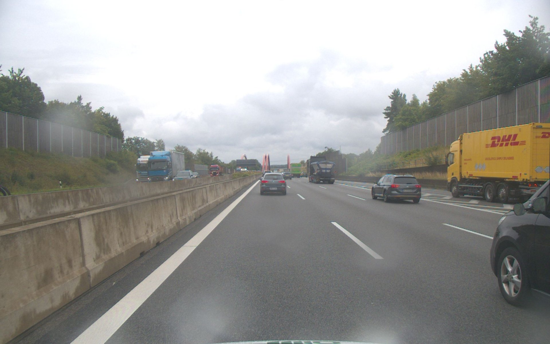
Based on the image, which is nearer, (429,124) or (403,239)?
(403,239)

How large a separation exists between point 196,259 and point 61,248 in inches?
110

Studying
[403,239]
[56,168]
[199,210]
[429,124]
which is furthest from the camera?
[429,124]

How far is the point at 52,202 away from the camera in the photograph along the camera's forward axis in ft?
44.8

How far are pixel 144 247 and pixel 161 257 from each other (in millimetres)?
546

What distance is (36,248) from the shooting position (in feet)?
15.6

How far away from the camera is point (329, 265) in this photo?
754 cm

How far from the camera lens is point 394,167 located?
73.4 metres

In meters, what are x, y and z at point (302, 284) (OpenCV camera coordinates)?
(0.31, 1.47, 6.19)

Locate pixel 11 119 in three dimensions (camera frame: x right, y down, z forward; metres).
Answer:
(-35.25, -6.27, 60.85)

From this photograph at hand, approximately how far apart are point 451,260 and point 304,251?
264cm

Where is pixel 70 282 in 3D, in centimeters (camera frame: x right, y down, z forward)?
(-241, 125, 532)

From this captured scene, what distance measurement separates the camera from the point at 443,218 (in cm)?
1566

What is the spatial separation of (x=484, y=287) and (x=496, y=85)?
4712 centimetres

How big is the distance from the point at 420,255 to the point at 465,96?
5961 centimetres

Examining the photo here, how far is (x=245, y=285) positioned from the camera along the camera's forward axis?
241 inches

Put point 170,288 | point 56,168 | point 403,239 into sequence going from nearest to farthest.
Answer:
point 170,288
point 403,239
point 56,168

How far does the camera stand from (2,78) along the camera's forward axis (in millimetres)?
67894

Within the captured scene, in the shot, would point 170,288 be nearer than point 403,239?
Yes

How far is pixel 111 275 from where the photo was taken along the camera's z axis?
6.57 metres

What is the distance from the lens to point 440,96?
72.9 metres

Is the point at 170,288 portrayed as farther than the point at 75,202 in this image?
No

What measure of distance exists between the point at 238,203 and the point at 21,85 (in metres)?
60.4
